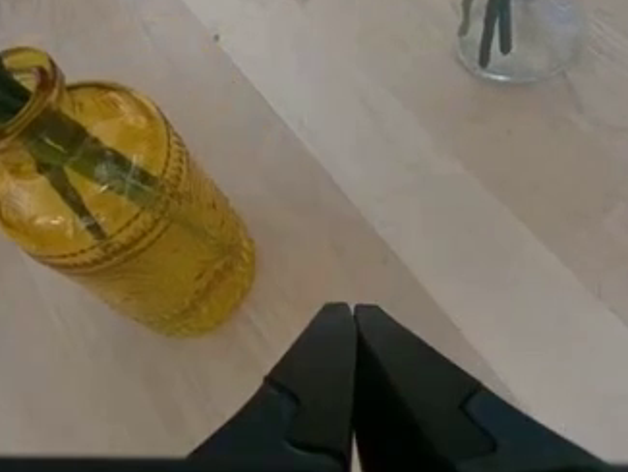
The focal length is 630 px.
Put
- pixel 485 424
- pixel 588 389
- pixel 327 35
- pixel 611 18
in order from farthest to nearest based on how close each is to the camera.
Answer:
pixel 327 35, pixel 611 18, pixel 588 389, pixel 485 424

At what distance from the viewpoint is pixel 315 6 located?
1.075 ft

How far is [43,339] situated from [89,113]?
135 millimetres

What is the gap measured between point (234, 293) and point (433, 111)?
0.396 ft

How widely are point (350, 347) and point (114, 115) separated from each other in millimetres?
135

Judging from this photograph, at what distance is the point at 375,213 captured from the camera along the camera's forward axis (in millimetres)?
267

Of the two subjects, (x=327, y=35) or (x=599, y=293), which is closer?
(x=599, y=293)

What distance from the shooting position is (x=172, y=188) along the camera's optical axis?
20.1 cm

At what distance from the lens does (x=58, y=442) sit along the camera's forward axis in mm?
256

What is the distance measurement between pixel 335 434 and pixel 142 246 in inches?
5.81

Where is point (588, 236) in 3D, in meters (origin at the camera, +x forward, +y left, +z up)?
(0.241, -0.105, 0.000)

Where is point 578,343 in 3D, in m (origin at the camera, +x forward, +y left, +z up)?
(0.226, -0.094, -0.038)

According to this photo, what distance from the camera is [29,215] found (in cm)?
18.6

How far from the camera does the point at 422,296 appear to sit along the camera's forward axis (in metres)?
0.247

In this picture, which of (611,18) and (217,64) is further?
(217,64)

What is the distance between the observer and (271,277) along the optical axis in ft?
0.871

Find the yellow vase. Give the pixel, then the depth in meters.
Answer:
(118, 209), 0.190 meters

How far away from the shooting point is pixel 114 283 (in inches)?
8.14
